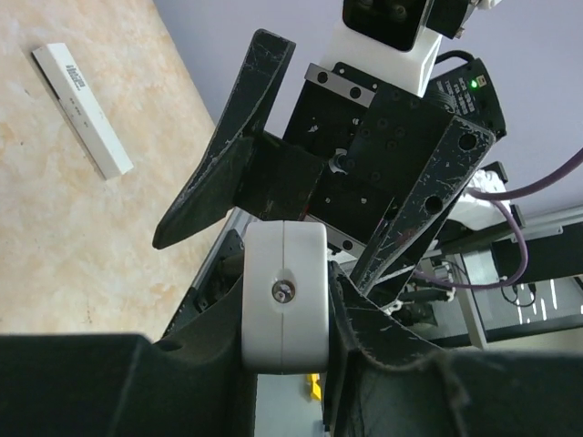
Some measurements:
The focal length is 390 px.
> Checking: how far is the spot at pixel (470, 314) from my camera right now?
40.9 inches
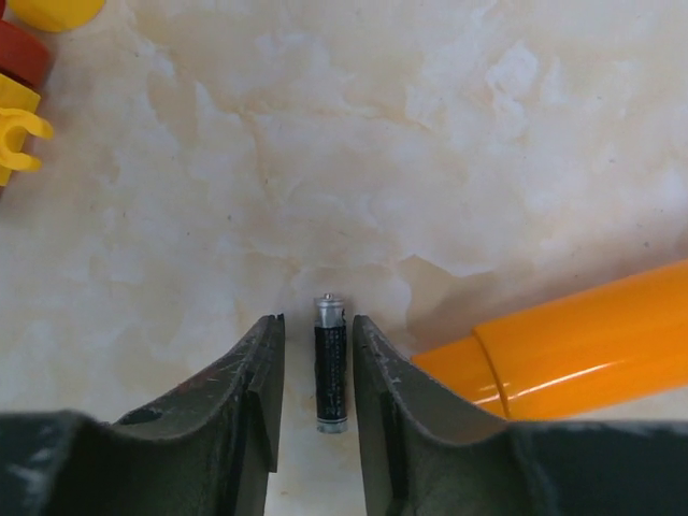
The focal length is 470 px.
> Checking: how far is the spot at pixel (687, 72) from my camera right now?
6.0 inches
